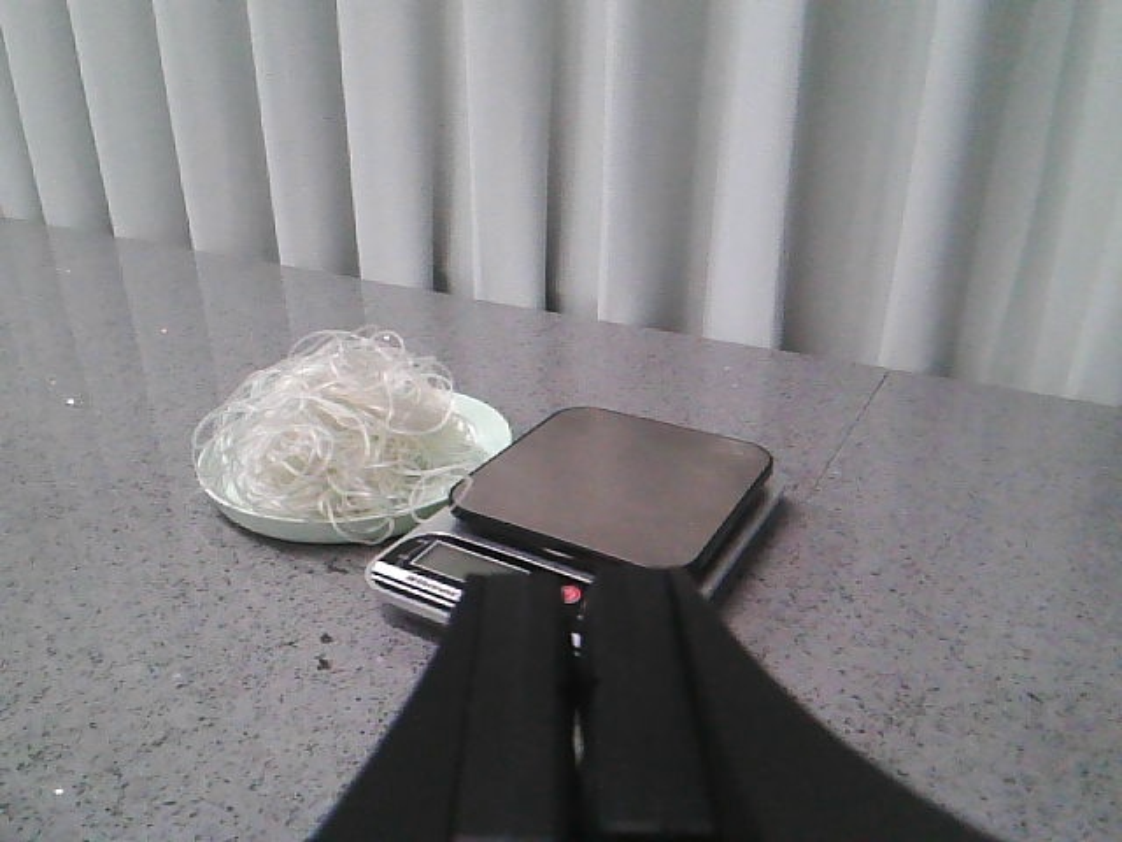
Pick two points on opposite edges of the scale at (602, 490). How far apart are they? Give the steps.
True span ≈ 18.8 cm
Opposite edges: (429, 518), (776, 505)
Span in the image = √((776 − 429)² + (518 − 505)²) = 347 px
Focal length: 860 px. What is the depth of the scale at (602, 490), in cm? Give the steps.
Distance = focal length × true span ÷ span in the image = 860 × 18.8 ÷ 347 = 46.6 cm
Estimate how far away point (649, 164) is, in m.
0.772
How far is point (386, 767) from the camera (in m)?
0.072
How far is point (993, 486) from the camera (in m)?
0.532
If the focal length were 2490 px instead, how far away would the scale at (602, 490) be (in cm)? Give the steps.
Distance = focal length × true span ÷ span in the image = 2490 × 18.8 ÷ 347 = 134.9 cm
